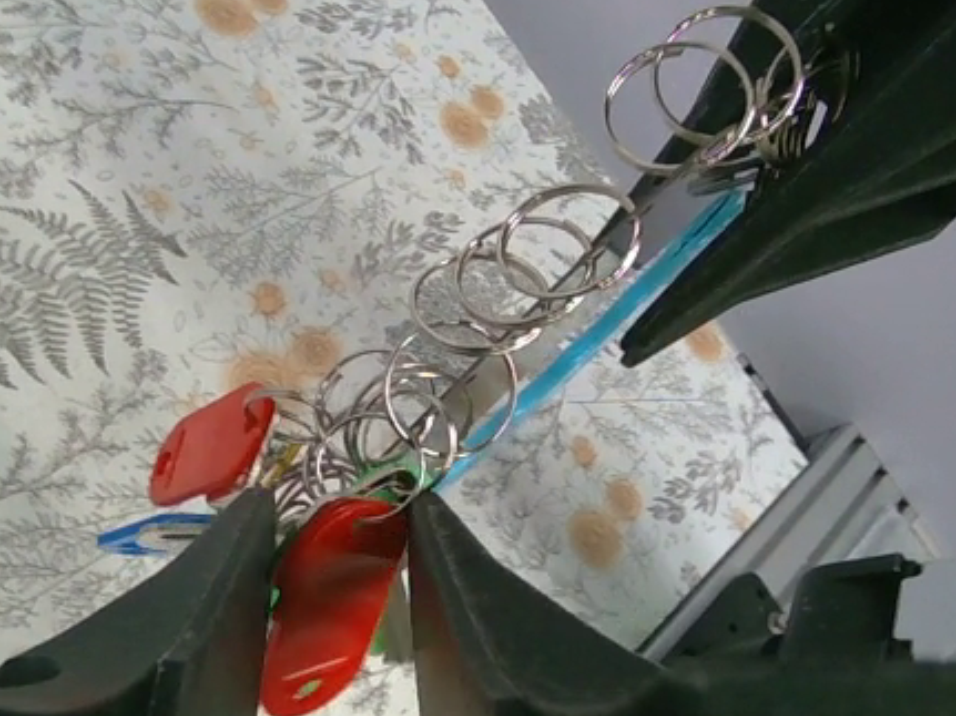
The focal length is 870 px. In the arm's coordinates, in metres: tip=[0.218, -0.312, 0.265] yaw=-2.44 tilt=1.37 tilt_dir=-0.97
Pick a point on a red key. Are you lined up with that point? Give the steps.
Red key: at (211, 446)
Where the gripper would land if lowered straight down: (336, 509)
Gap right in the image ≈ -0.013 m
Gap up in the image ≈ 0.020 m
Image right, in the arm's axes = (cos(yaw), sin(yaw)) = (cos(-2.44), sin(-2.44)) = (-0.764, -0.645)
Image up, in the arm's axes = (-sin(yaw), cos(yaw)) = (0.645, -0.764)
Move = gap right · image right + gap up · image up = -0.013 · (-0.764, -0.645) + 0.020 · (0.645, -0.764) = (0.023, -0.007) m
Goal = tip + move = (0.218, -0.312) + (0.023, -0.007) = (0.241, -0.319) m
Length of the move = √(0.023² + (-0.007)²) = 0.024 m
Lined up (within 0.02 m)? 0.024 ≥ 0.02, so no
